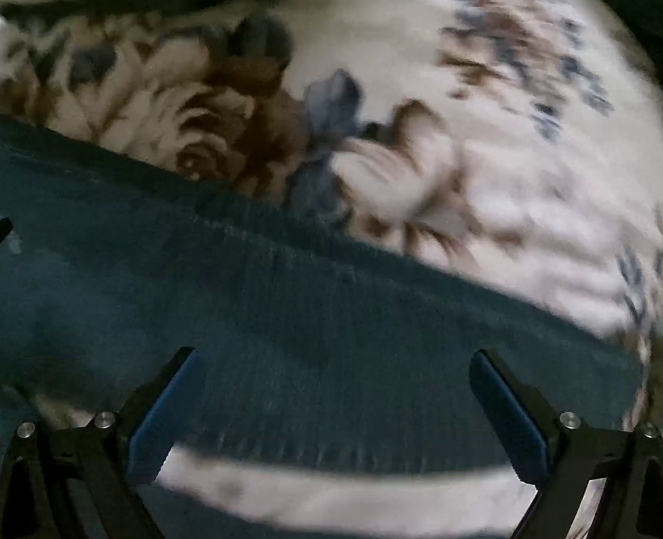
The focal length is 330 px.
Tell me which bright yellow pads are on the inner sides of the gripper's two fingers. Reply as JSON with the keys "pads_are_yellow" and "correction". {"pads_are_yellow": false, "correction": "The pads on the inner sides of the fingers are blue."}
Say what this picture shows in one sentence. Two gripper fingers are held open over a dark blue-green piece of fabric lying on a pale cloth printed with flowers.
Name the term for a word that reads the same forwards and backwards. A palindrome
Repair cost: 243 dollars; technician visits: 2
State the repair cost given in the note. 243 dollars
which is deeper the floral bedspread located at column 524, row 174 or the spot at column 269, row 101 The floral bedspread located at column 524, row 174
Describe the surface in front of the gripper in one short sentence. It is a soft, rumpled fabric surface.
